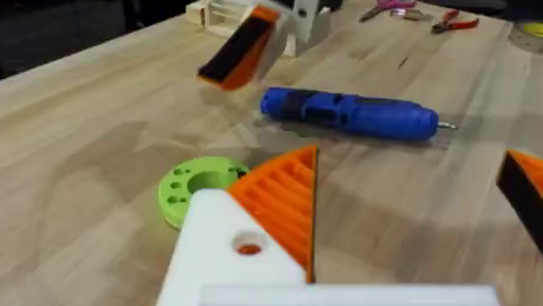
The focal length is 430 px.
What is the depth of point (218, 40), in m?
0.72
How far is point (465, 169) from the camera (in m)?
0.47
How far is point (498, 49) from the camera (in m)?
0.76
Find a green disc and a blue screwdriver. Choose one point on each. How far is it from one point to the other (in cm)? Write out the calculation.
Green disc: pixel (214, 171), depth ≈ 40.6 cm
Blue screwdriver: pixel (397, 119), depth ≈ 47.4 cm
Gap in the image plane ≈ 19.4 cm
Depth gap = 47.4 - 40.6 = 6.8 cm
Total distance = √(gap in the image plane² + depth gap²) = √(19.4² + 6.8²) = 20.6 cm
